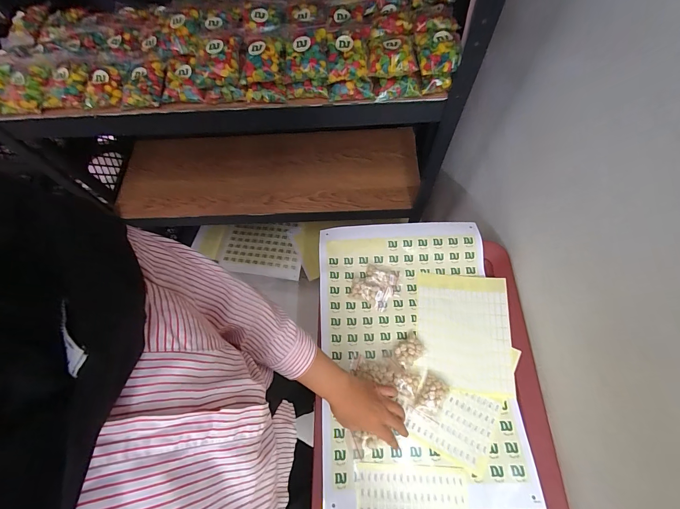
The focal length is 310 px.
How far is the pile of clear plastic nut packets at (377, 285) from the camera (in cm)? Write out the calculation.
Opposite edges: (393, 269), (370, 308)
Real span ≈ 8.6 cm
Span in the image = √((393 - 370)² + (308 - 269)²) = 45 px
Depth = focal length × real span / span in the image = 310 × 8.6 / 45 = 59.2 cm
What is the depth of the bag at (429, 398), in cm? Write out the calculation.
Opposite edges: (440, 378), (421, 415)
Real span ≈ 7.0 cm
Span in the image = √((440 - 421)² + (415 - 378)²) = 42 px
Depth = focal length × real span / span in the image = 310 × 7.0 / 42 = 51.7 cm
